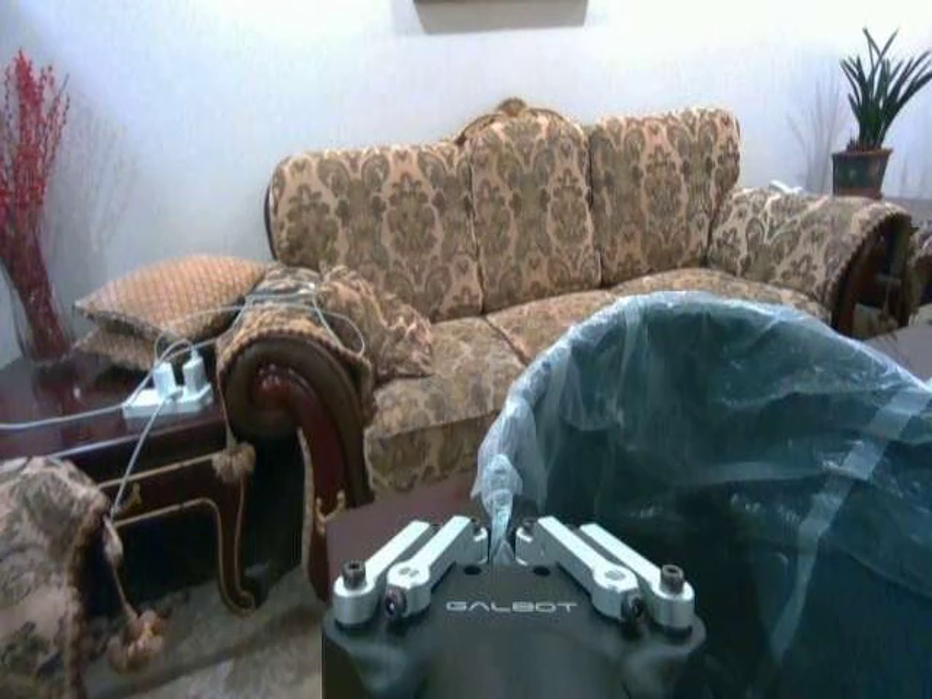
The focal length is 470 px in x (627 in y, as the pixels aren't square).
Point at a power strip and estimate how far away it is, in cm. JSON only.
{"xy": [195, 396], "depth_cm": 125.3}
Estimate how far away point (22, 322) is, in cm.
161.6
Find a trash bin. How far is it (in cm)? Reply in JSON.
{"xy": [736, 437], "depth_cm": 23.8}
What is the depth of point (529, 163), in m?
1.916
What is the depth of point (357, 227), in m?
1.743
